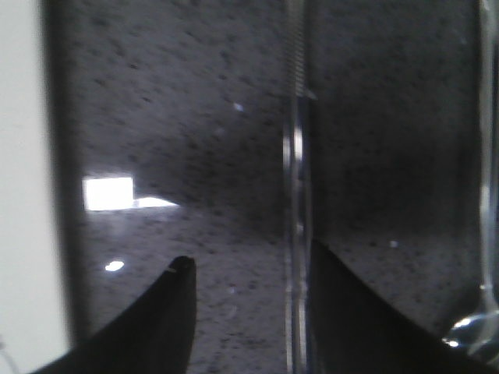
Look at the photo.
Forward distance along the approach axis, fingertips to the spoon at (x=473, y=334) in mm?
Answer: 45 millimetres
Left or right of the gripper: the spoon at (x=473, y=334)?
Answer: Right
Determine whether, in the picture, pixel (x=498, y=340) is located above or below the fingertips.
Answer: Below
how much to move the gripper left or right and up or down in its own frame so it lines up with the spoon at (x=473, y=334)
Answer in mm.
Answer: Right by 101 millimetres, then down by 60 millimetres
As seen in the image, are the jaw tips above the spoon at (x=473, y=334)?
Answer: Yes
